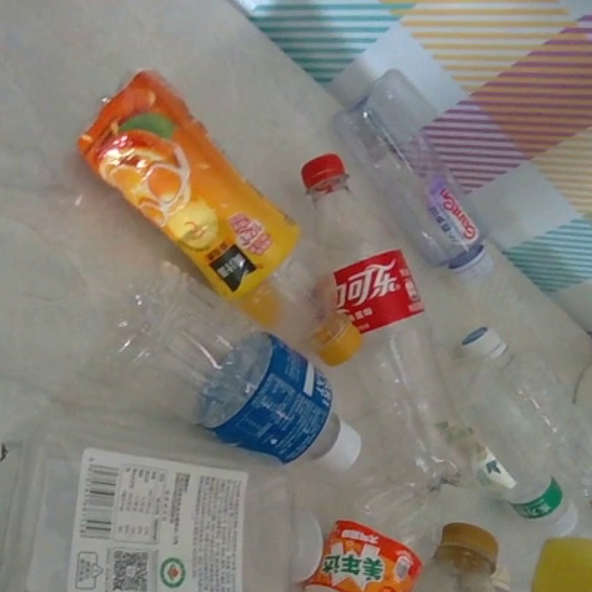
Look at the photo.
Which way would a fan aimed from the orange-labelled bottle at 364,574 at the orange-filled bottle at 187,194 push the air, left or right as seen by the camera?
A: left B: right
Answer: A
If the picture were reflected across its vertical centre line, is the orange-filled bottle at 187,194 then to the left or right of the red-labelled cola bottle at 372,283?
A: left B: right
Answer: B
